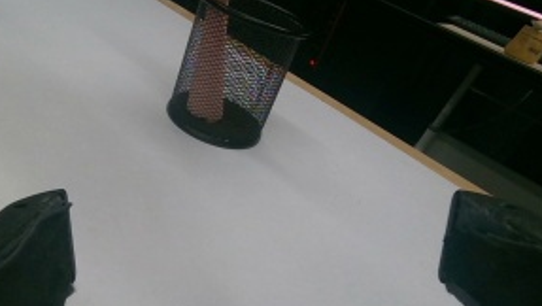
[request] Is it pixel column 304, row 95 or pixel column 386, row 68 that's closer to the camera?
[reply] pixel column 304, row 95
[request] What distance is the cup seen at column 233, row 70 from the camera at, in millimeters?
[reply] 292
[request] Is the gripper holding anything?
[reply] No, there is nothing between the gripper's fingers.
[request] Could you figure out which of pixel column 388, row 297 and pixel column 136, row 89 is farther away?
[reply] pixel column 136, row 89
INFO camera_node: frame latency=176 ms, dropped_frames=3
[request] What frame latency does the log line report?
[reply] The log line reports a frame latency of 176 ms.
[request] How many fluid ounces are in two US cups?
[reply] There are 16 US fluid ounces in two US cups.
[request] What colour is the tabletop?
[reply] The tabletop is white or light grey.
[request] Please report the distance between the lens and pixel column 348, row 159. Measure in millimeters.
[reply] 396
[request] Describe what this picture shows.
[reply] A black mesh holder with a reddish-brown stick-like object in it stands near the edge of a pale table, with two dark gripper fingers at the sides of the view and a dark area beyond the table.
